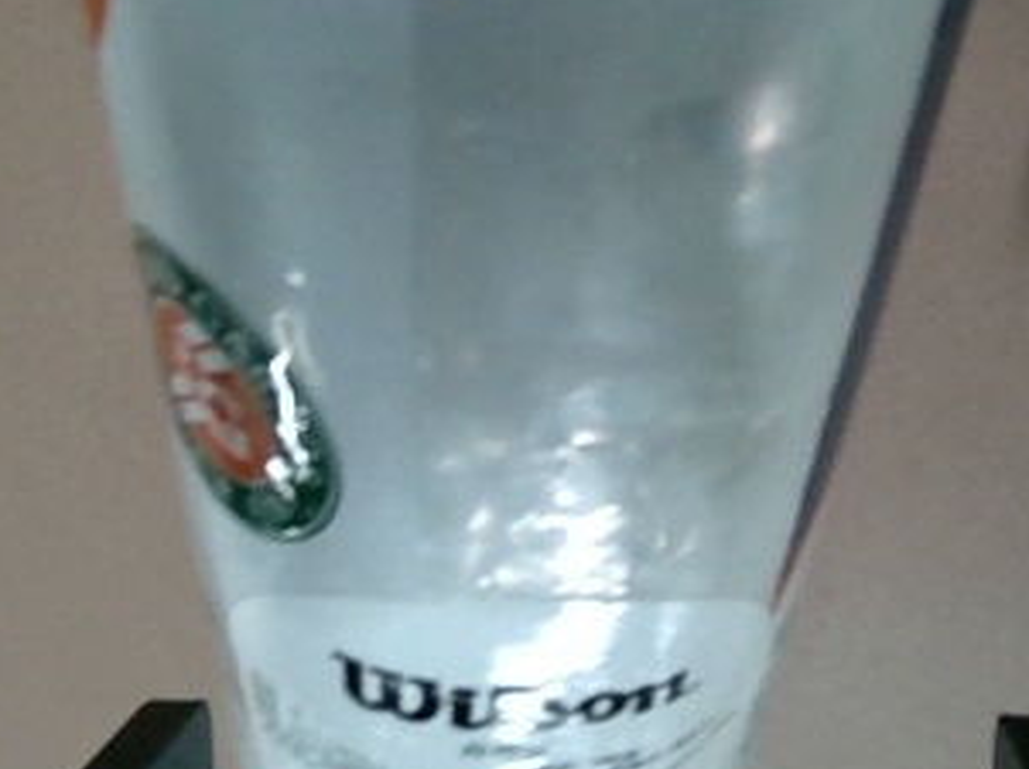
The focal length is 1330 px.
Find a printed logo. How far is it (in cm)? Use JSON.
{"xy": [261, 452], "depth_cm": 11.1}
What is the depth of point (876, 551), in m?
0.234
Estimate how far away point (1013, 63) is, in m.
0.167
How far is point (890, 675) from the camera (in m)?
0.259
